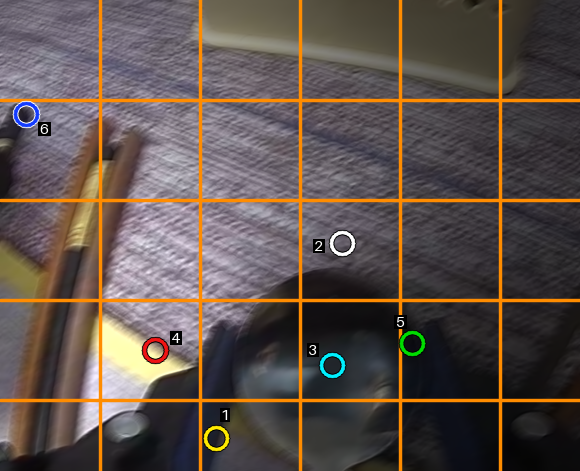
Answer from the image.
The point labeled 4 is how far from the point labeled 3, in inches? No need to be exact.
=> The vector from the point labeled 3 to the point labeled 4 has a length of 2 inches.
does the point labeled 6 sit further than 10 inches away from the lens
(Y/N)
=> N
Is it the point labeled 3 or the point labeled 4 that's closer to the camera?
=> Between the point labeled 4 and the point labeled 3, the nearer to the camera turns out to be the point labeled 3.
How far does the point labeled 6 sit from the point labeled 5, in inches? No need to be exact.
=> The real-world distance between the point labeled 5 and the point labeled 6 is approximately 7 inches.
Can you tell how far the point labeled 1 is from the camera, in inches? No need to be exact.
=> The point labeled 1 sits 4 inches from the camera.
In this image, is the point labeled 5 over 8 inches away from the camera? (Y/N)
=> N
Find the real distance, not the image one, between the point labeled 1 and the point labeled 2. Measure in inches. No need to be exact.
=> The point labeled 2 lies at a distance from the point labeled 1 of about 3 inches.
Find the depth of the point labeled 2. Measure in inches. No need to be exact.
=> The z-distance from the camera to the point labeled 2 is 6 inches.
